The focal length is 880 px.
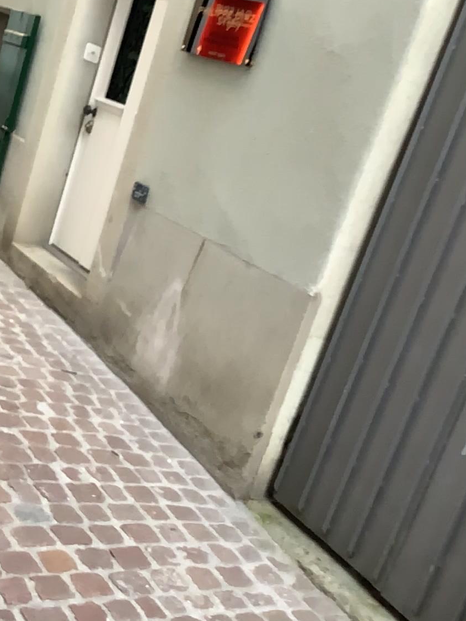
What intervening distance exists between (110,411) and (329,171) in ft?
4.11

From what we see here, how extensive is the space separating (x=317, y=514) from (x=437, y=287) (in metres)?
0.84

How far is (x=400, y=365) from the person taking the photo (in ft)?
8.94

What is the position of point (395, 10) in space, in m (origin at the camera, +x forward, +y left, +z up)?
(2.79, -0.51, 0.93)

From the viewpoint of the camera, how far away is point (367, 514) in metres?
2.71

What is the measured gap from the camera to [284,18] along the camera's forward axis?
10.7 ft

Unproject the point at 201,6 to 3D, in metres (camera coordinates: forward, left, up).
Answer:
(3.66, 0.13, 1.24)

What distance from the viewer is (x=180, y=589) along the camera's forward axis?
238 cm

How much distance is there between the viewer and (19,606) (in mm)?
2043

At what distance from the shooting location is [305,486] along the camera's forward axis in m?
2.94

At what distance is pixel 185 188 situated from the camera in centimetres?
359

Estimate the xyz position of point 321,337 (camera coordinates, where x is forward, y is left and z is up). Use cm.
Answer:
(298, -30, -9)

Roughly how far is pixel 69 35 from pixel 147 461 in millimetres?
2619

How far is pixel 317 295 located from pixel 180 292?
0.76 meters

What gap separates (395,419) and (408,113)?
97cm

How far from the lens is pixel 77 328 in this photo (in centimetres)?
417

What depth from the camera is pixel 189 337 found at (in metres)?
3.43
